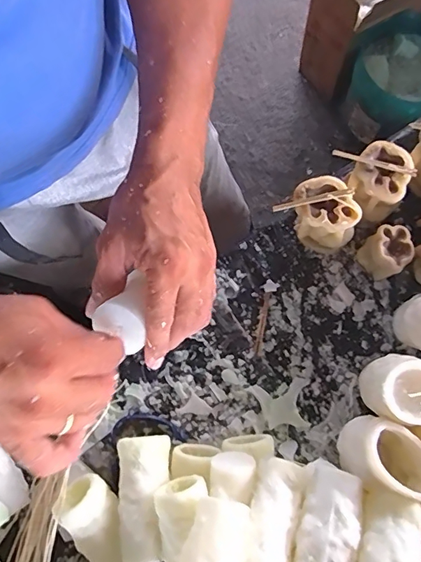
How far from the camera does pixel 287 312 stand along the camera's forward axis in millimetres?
537

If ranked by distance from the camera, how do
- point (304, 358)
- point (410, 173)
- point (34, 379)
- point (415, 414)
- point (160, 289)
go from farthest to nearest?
1. point (304, 358)
2. point (410, 173)
3. point (415, 414)
4. point (160, 289)
5. point (34, 379)

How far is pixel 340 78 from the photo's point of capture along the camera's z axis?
114.4 cm

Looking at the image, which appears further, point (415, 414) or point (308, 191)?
point (308, 191)

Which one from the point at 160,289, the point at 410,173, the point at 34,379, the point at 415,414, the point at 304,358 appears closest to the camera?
the point at 34,379

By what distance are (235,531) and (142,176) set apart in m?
0.304

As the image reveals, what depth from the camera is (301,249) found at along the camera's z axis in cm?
54.9

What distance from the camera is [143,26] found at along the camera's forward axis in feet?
1.095

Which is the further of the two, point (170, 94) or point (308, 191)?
point (308, 191)

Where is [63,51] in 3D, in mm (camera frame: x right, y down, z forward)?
(-96, -149, 296)

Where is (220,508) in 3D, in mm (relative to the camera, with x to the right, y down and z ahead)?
(9, 196, 394)

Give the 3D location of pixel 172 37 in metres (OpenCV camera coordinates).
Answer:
(-0.027, -0.174, 0.322)

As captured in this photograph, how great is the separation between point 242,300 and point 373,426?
0.659 feet

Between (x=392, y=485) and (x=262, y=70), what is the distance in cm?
120.0

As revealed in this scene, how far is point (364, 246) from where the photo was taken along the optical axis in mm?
512

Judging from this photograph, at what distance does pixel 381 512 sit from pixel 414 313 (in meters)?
0.193

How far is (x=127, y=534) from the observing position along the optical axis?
0.436m

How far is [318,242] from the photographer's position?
529 millimetres

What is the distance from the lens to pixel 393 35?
1.080m

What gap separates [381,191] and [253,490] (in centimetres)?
33.1

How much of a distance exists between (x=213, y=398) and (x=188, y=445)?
0.195ft

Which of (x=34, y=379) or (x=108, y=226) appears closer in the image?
(x=34, y=379)

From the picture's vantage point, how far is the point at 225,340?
0.537 metres
